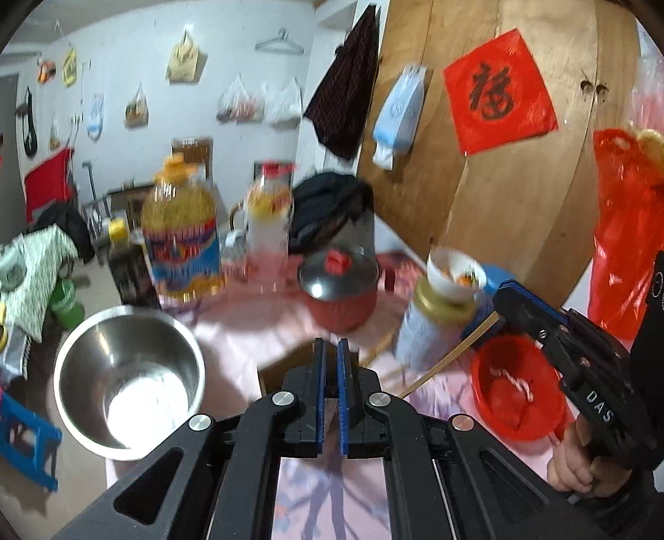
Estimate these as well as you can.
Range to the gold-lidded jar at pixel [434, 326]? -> 44.7 centimetres
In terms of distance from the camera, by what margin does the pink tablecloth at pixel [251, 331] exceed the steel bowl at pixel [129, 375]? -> 17.7 centimetres
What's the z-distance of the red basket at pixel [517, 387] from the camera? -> 47.5 centimetres
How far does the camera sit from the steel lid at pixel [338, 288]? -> 50.3 centimetres
